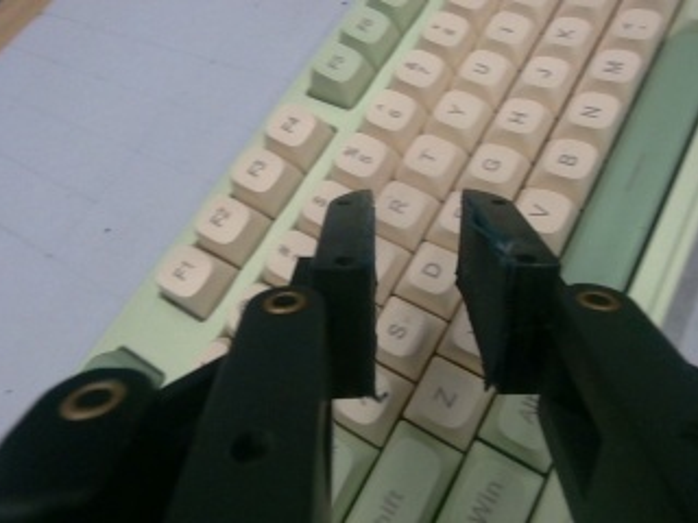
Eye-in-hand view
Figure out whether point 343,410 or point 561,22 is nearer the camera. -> Point 343,410.
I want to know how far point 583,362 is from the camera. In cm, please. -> It's 6.5 cm away.
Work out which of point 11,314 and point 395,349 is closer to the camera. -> Should be point 395,349.
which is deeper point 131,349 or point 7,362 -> Point 7,362, it's more distant.
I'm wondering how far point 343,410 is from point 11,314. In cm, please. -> Approximately 16.7 cm.
